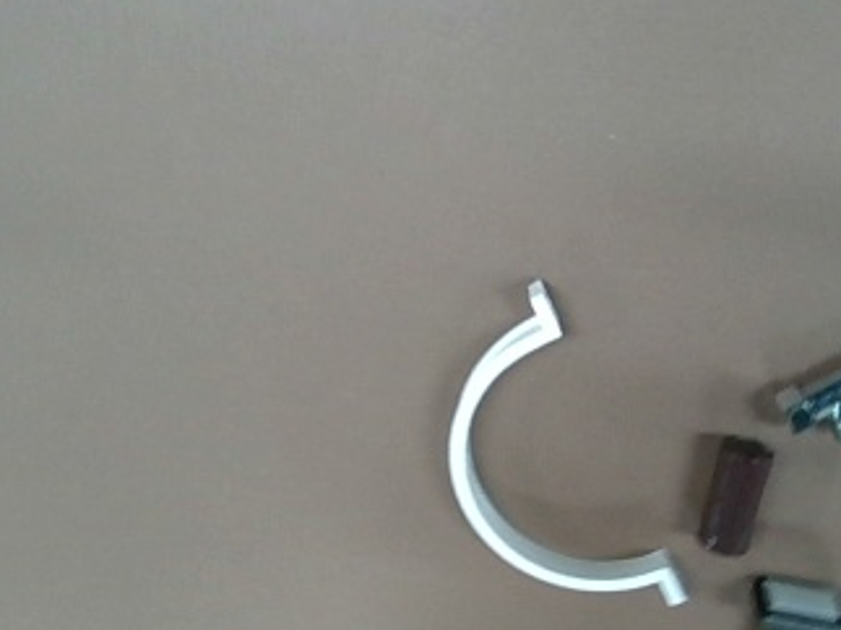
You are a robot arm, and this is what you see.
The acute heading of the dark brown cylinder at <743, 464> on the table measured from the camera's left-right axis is 83 degrees.
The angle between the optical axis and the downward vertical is 18 degrees.
